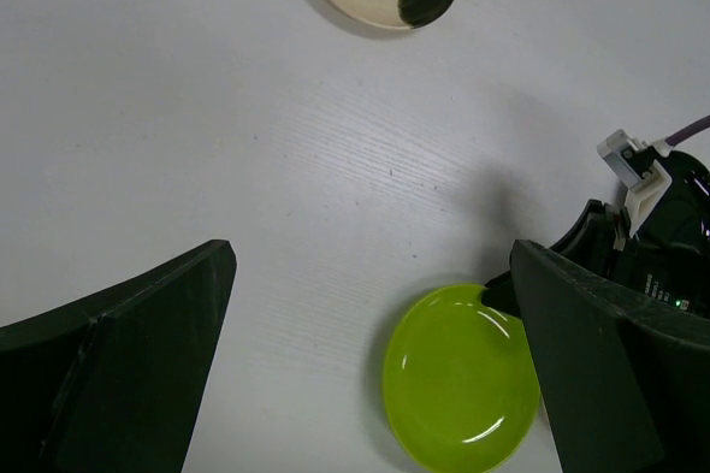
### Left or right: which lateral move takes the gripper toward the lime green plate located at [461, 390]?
Right.

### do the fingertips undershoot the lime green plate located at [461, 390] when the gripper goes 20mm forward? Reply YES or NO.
YES.

